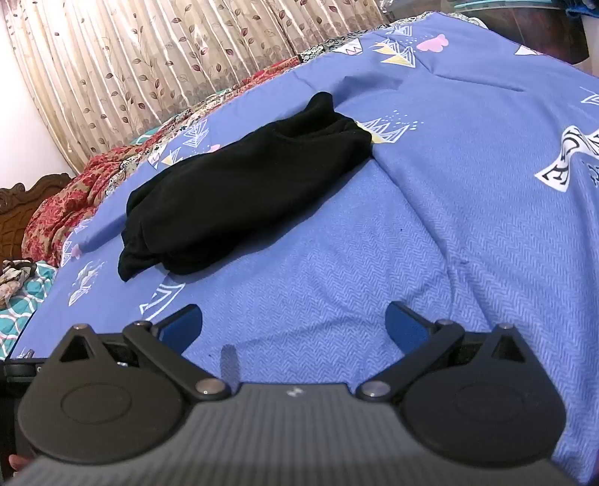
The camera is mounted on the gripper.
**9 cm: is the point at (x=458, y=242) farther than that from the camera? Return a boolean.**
True

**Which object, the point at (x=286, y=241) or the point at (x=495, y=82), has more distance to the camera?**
The point at (x=495, y=82).

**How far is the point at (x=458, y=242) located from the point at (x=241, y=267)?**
16.6 cm.

